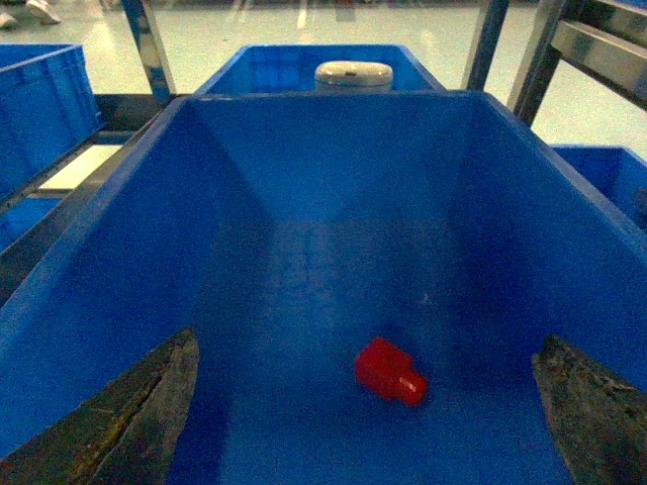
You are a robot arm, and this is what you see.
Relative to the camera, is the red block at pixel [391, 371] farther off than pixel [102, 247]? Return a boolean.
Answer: True
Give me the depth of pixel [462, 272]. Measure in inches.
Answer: Pixel [462, 272] sits about 18.7 in away.
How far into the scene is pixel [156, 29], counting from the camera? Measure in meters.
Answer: Maybe 0.792 m.
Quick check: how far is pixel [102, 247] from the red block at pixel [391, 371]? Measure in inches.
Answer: 9.1 in
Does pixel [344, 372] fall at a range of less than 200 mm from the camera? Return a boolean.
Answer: False
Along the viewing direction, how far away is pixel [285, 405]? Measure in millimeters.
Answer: Somewhere near 342 mm.
